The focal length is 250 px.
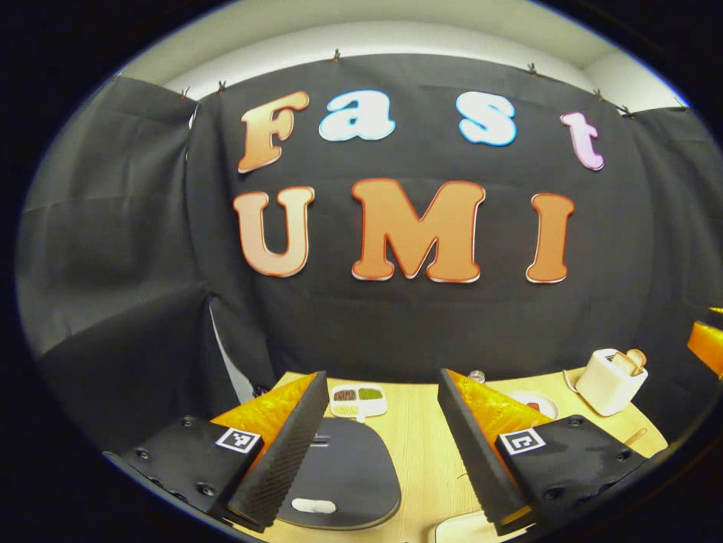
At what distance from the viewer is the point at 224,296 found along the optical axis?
3.022 feet

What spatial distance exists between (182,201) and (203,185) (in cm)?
11.4

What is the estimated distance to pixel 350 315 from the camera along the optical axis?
75.4cm

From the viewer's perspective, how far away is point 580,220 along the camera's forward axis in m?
0.50

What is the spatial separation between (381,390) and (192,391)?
789 millimetres

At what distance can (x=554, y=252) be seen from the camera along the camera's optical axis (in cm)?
54.8

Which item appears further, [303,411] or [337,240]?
[337,240]

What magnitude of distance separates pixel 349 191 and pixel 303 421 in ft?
2.19

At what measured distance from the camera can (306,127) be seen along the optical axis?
661 millimetres

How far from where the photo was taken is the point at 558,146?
47.1 centimetres

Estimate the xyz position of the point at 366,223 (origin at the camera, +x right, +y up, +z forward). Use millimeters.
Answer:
(13, 153, 677)

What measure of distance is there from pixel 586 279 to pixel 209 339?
1450 millimetres

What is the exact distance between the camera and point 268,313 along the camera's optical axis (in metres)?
0.87

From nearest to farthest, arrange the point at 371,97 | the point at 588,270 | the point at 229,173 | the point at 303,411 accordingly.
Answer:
the point at 303,411, the point at 588,270, the point at 371,97, the point at 229,173

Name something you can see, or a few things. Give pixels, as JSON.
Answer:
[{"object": "white button", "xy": [313, 505]}, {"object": "dark grey rice cooker", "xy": [350, 464]}]

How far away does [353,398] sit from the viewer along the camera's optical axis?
64.2cm

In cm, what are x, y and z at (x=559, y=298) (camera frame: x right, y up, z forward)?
(59.8, -9.0, 57.0)

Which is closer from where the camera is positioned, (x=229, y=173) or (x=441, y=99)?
(x=441, y=99)
